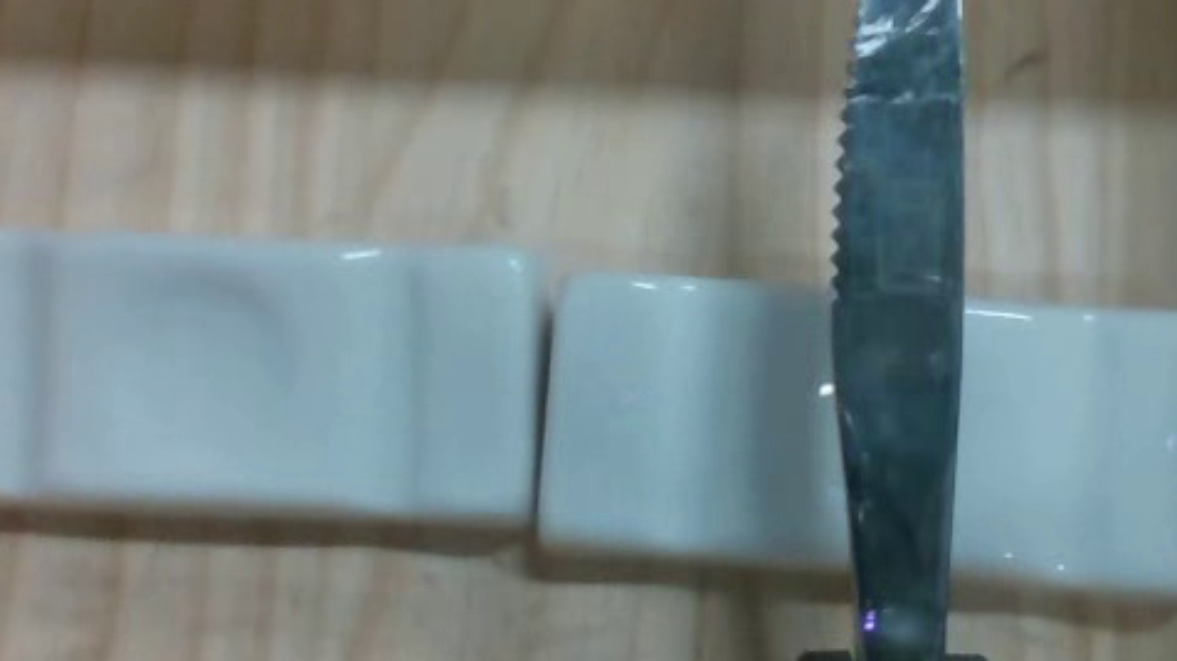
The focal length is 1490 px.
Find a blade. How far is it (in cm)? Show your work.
Location: (899, 215)
Edges: (835, 284), (963, 284)
Apparent span = 963 − 835 = 128 px
Physical span ≈ 1.5 cm
Distance = focal length × physical span ÷ apparent span = 1490 × 1.5 ÷ 128 = 17.5 cm
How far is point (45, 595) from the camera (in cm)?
25.9
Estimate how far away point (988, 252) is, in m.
0.27
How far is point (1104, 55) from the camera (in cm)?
27.0
